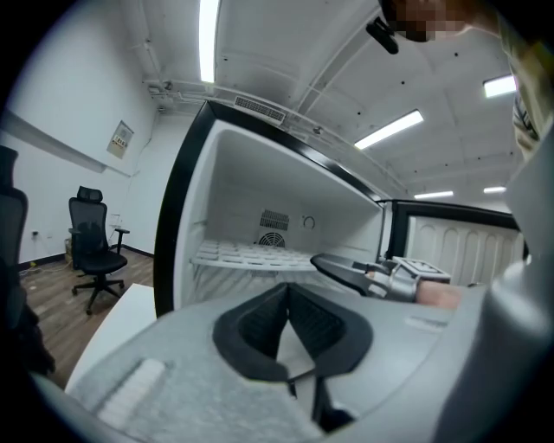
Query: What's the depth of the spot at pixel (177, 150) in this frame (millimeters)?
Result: 2036 mm
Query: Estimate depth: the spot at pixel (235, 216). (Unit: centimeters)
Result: 31.9 cm
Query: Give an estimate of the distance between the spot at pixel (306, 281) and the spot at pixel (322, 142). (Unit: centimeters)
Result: 308.7 cm
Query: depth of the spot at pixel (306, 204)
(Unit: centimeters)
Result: 40.9 cm
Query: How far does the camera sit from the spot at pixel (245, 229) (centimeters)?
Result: 33.3 cm
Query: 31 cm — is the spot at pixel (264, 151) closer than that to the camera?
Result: Yep
